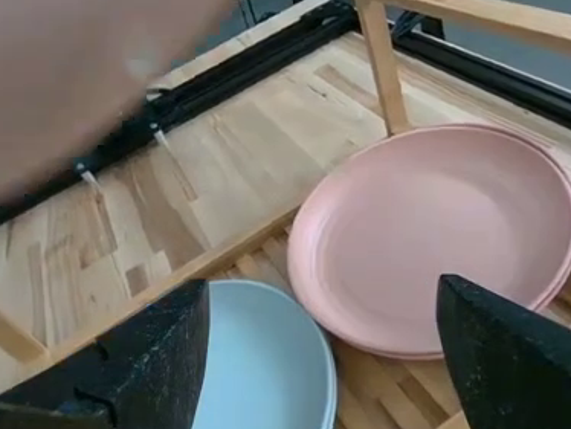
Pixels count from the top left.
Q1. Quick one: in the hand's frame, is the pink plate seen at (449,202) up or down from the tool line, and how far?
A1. Down by 6.5 centimeters.

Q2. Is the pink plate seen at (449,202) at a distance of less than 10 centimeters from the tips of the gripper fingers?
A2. No.

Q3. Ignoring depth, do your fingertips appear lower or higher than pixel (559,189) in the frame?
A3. Lower.

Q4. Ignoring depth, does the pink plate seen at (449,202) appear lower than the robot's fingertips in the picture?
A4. No.

